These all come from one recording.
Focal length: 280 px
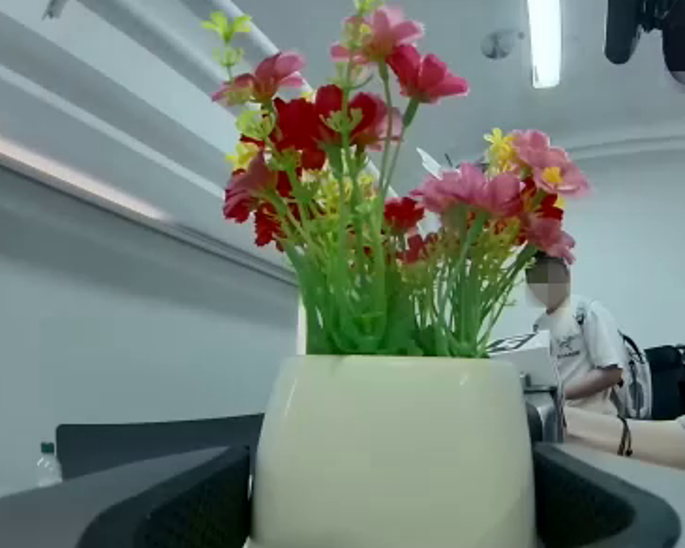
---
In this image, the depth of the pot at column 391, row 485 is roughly 56 mm.
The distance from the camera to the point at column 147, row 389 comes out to 935 mm.
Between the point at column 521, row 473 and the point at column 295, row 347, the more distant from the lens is the point at column 295, row 347.
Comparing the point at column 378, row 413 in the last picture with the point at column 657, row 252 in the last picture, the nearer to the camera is the point at column 378, row 413 in the last picture.
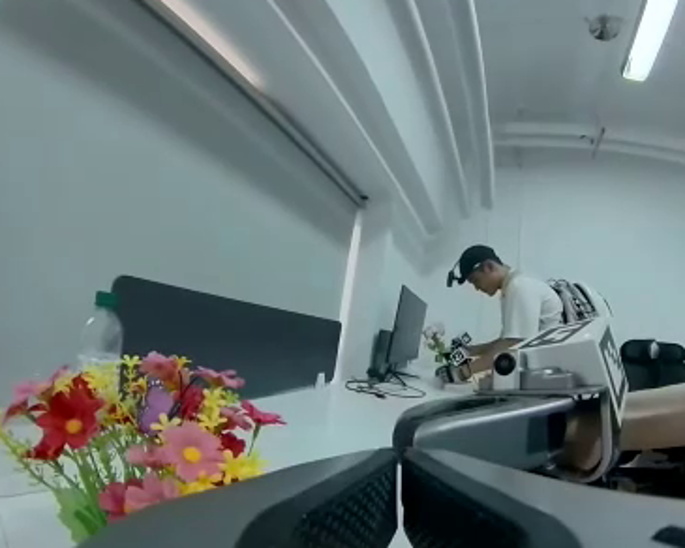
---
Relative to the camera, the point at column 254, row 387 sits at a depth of 693 mm.
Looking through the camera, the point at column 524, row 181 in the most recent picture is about 2117 mm away.
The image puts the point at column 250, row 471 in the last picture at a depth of 103 mm.
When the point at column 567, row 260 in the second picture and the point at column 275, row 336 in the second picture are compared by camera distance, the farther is the point at column 567, row 260 in the second picture.
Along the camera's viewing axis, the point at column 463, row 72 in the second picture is 950 mm out.
